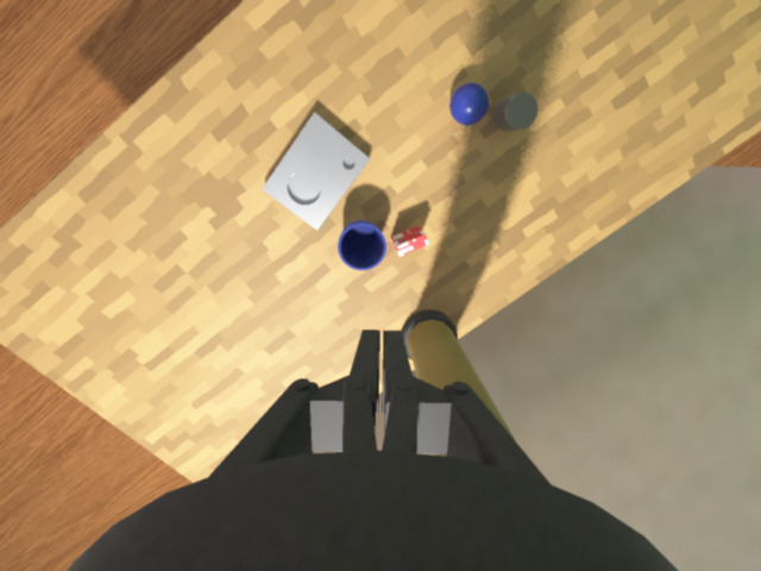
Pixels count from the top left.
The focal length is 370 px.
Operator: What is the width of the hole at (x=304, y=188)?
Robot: 4.3 centimeters
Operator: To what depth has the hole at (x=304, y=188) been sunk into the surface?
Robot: 0.9 centimeters
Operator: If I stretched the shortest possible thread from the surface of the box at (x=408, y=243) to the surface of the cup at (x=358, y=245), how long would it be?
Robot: 1.3 centimeters
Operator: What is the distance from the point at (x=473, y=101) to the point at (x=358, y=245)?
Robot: 23.2 centimeters
